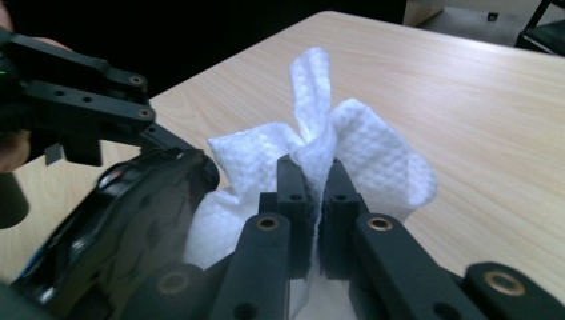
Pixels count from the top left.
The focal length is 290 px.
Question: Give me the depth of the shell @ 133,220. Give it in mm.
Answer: Roughly 88 millimeters from the viewpoint.

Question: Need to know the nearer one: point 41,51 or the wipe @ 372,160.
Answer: The wipe @ 372,160 is closer to the camera.

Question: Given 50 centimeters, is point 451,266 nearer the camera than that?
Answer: Yes.

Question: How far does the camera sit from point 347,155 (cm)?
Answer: It's 10.1 centimeters away.

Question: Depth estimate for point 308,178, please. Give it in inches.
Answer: Close to 3.6 inches.

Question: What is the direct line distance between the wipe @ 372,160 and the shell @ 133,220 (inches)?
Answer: The distance is about 3.1 inches.

